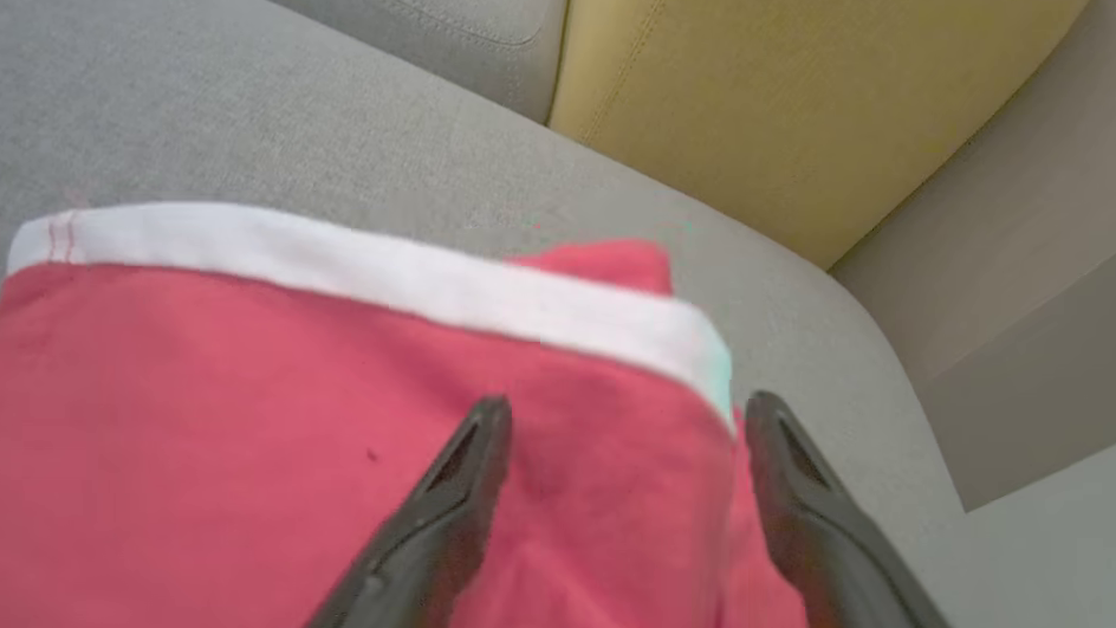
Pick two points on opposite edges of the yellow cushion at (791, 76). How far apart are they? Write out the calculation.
Actual span ≈ 35.8 cm
Edge pixels: (559, 76), (1026, 76)
Span in the image = 1026 − 559 = 467 px
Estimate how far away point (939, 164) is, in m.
0.48
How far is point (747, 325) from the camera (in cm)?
34.2
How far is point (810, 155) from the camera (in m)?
0.46
